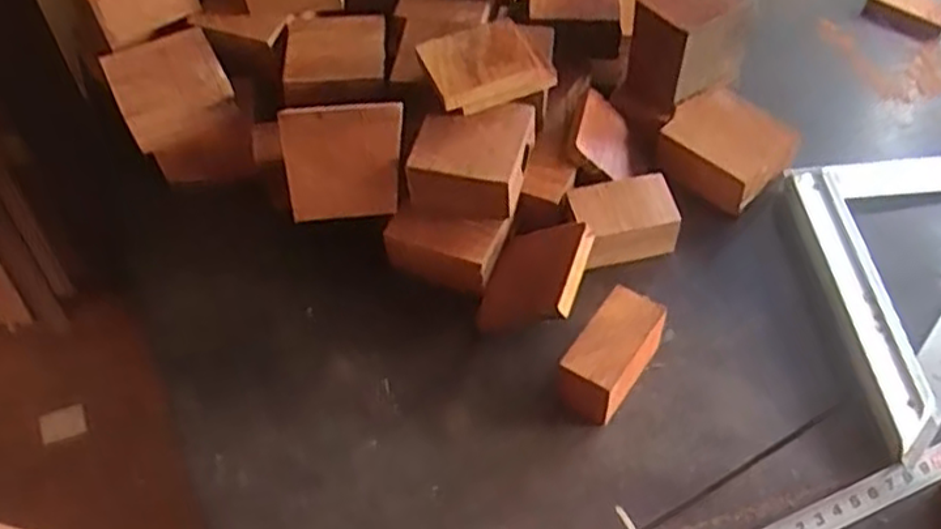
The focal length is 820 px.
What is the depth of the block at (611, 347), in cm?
39.7
